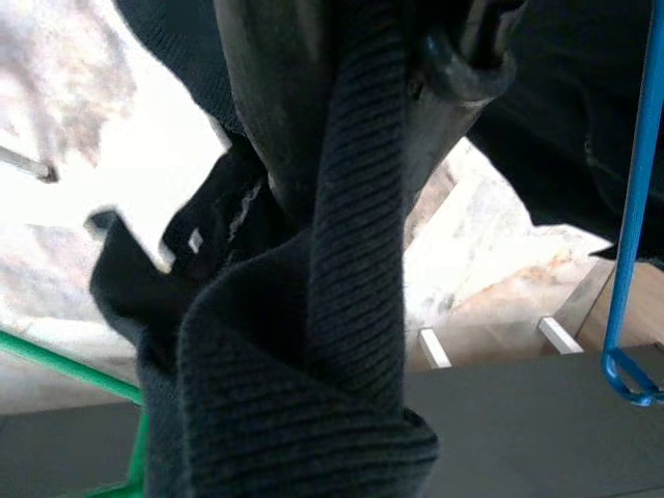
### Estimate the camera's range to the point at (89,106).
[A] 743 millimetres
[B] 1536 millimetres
[A] 743 millimetres

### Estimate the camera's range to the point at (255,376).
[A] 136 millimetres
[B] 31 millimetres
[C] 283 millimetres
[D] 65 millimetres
[D] 65 millimetres

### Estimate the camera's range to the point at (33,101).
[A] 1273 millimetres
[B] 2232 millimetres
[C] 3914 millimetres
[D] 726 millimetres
[D] 726 millimetres

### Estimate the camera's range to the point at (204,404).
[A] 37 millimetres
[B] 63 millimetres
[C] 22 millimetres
[B] 63 millimetres

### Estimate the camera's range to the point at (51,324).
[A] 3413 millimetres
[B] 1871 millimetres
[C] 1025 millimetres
[C] 1025 millimetres

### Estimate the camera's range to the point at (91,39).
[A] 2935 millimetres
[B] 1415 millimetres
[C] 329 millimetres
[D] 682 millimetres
[D] 682 millimetres

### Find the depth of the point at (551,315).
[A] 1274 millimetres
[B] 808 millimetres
[A] 1274 millimetres

